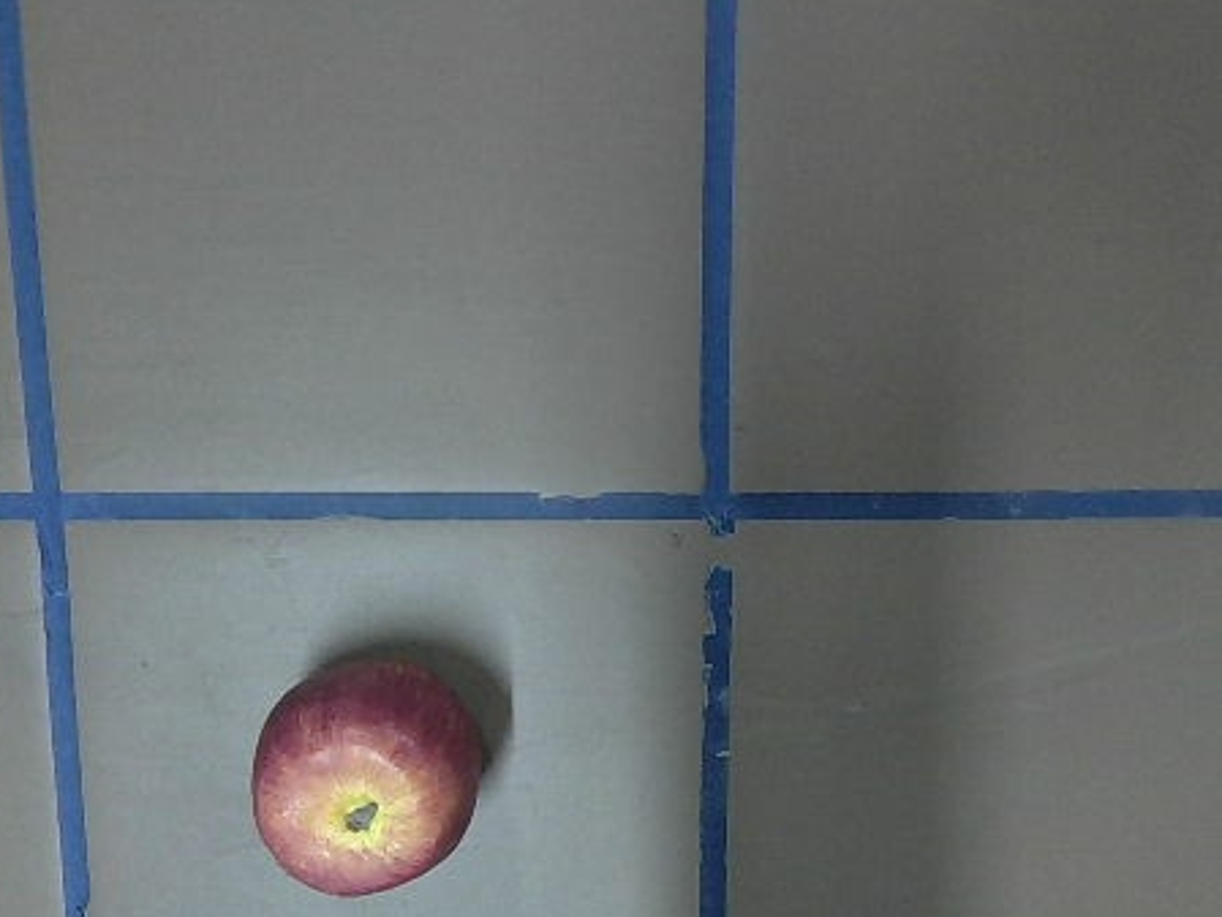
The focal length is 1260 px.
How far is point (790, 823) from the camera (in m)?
0.463
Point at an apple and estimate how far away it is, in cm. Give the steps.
Location: (371, 749)
Endpoints: (370, 659), (370, 893)
Size in pixels = 893 − 659 = 234 px
Real size ≈ 7.6 cm
Depth = focal length × real size / size in pixels = 1260 × 7.6 / 234 = 40.9 cm
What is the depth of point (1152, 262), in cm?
42.1
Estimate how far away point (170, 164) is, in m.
0.424
